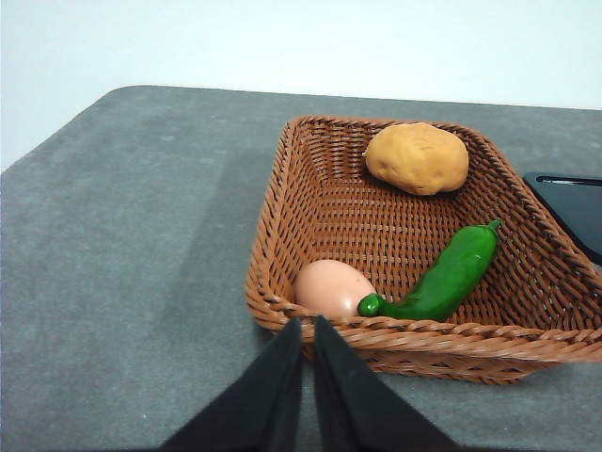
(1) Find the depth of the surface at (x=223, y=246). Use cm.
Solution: Approx. 34.3 cm
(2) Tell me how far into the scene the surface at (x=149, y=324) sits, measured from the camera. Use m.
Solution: Approx. 0.270 m
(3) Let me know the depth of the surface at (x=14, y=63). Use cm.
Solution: Approx. 65.7 cm
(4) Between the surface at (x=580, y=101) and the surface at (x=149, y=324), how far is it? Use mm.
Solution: Approx. 777 mm
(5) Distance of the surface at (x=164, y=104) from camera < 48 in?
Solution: Yes
